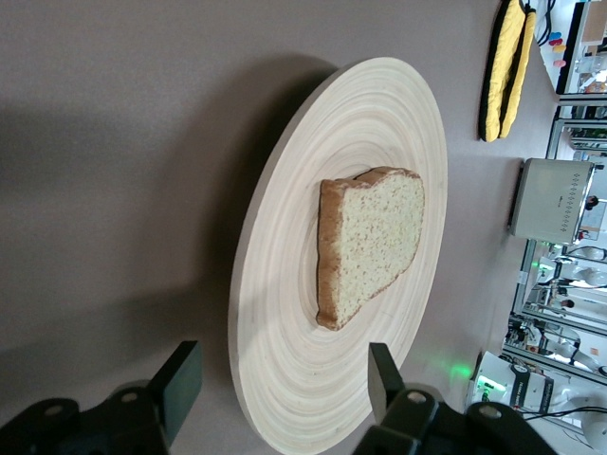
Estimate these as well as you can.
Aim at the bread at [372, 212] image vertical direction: Up
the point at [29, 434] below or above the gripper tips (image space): Below
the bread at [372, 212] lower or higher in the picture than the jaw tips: Higher
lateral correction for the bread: Right
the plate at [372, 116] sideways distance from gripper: 5.9cm to the right
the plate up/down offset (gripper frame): 13.8cm up
